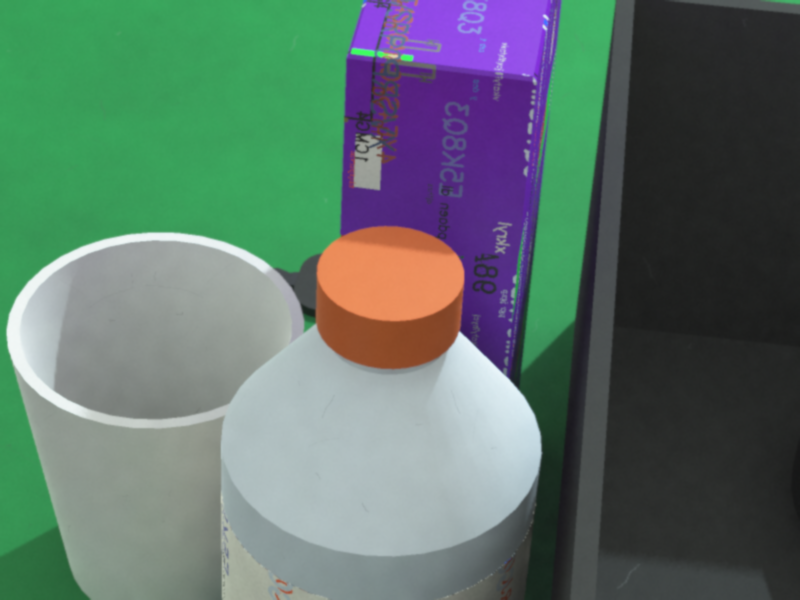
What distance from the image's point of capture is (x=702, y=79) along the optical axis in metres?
0.613

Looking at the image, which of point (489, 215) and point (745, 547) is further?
point (745, 547)

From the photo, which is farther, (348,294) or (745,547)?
(745,547)

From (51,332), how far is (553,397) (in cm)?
16.1

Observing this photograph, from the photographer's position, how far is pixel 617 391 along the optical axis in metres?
0.653

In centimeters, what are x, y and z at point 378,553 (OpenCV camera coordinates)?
(-0.4, 5.2, 45.8)

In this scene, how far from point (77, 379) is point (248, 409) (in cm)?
11.8

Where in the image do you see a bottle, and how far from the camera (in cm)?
[379, 444], 45.5 cm

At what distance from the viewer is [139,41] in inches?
30.85

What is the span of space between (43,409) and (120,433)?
0.022 metres

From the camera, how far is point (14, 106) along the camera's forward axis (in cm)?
75.1

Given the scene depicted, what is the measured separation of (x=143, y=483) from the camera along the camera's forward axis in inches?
21.14

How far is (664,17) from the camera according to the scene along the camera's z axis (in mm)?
602

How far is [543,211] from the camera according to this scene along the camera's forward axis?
0.721 m

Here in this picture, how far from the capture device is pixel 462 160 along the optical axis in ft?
1.576

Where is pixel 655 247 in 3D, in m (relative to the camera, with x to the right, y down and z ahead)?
(0.075, -0.015, 0.653)

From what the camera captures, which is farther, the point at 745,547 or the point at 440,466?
the point at 745,547

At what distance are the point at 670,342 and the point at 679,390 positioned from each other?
0.069 feet
